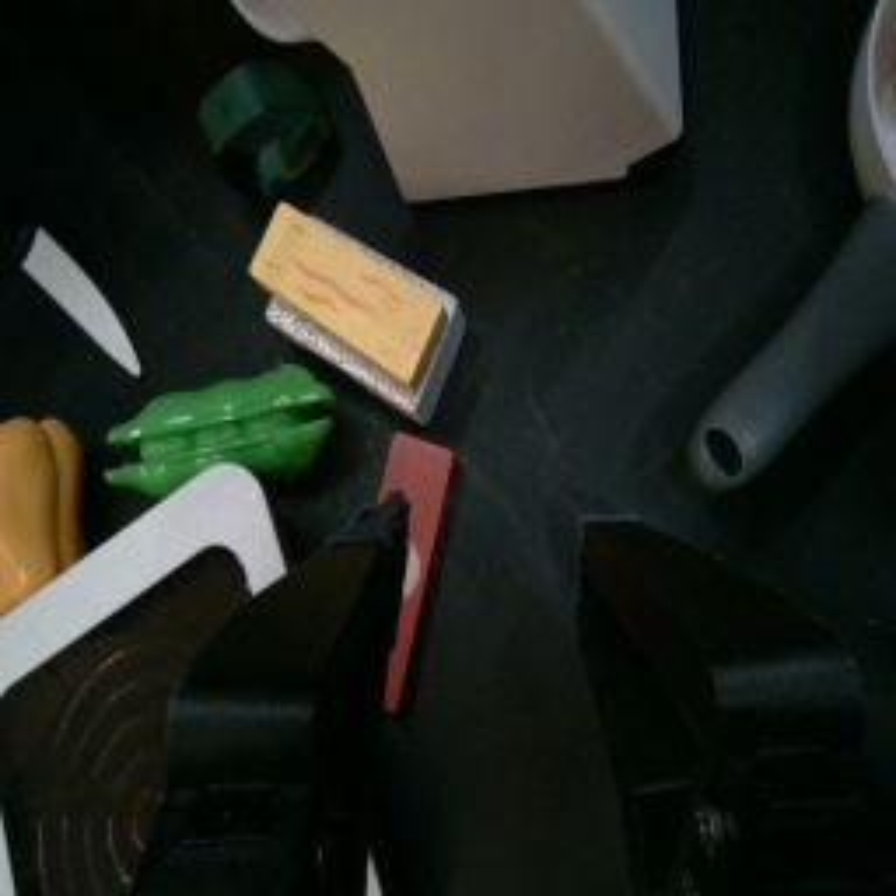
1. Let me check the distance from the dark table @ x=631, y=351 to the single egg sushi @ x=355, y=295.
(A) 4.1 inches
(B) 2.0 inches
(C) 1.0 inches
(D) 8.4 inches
(A)
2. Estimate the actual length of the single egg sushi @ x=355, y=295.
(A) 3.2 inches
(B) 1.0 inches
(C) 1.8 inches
(A)
